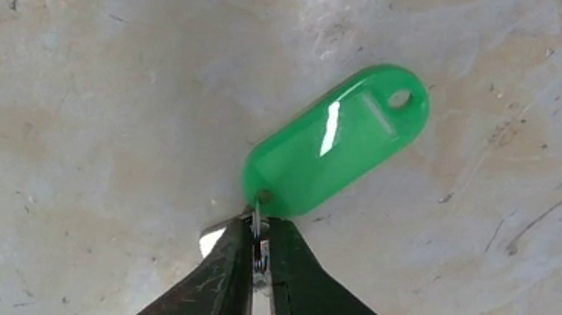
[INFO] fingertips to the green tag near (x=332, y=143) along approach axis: 1 cm
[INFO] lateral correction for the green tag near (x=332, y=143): right
